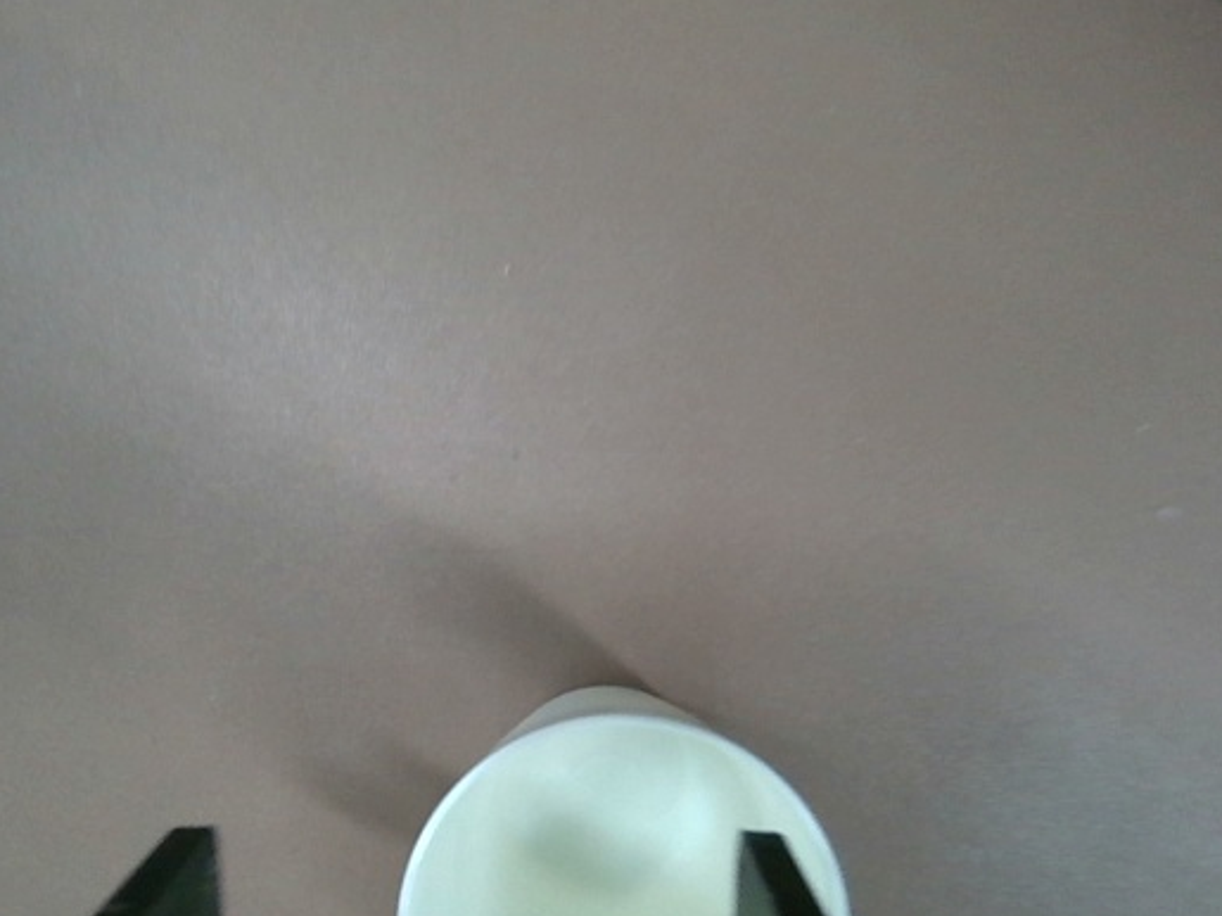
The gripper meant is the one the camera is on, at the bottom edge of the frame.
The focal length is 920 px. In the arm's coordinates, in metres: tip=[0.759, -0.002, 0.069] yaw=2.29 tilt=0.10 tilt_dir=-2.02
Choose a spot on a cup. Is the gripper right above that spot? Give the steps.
Cup: pixel (587, 907)
Going straight down, the gripper lands at: (504, 782)
Gap right in the image ≈ 0.020 m
Gap up in the image ≈ -0.029 m
Image right, in the arm's axes = (cos(yaw), sin(yaw)) = (cos(2.29), sin(2.29)) = (-0.659, 0.752)
Image up, in the arm's axes = (-sin(yaw), cos(yaw)) = (-0.752, -0.659)
Move = gap right × image right + gap up × image up = 0.020 × (-0.659, 0.752) + (-0.029) × (-0.752, -0.659) = (0.009, 0.034) m
Goal = tip + move = (0.759, -0.002) + (0.009, 0.034) = (0.768, 0.032) m
Length of the move = √(0.009² + 0.034²) = 0.035 m
Lined up (within 0.02 m)? 0.035 ≥ 0.02, so no
